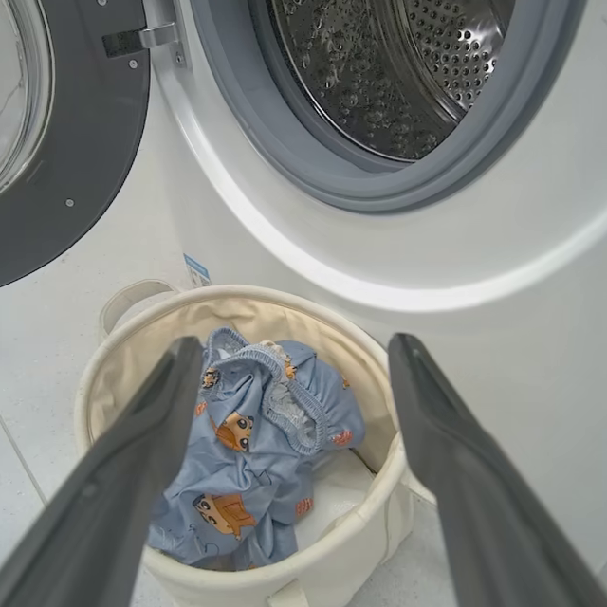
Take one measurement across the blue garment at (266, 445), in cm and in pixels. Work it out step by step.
Physical size ≈ 18.1 cm
Edges: (229, 560), (300, 343)
Apparent size = sqrt((300 - 229)^2 + (560 - 343)^2) = 228 px
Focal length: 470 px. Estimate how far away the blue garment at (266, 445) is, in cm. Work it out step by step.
Distance from the camera = focal length * physical size / apparent size = 470 * 18.1 / 228 = 37.3 cm
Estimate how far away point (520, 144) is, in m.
0.269
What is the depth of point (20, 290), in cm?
93.1
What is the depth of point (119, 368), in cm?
45.7
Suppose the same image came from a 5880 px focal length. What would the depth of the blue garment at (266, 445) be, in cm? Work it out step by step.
Distance from the camera = focal length * physical size / apparent size = 5880 * 18.1 / 228 = 466.8 cm
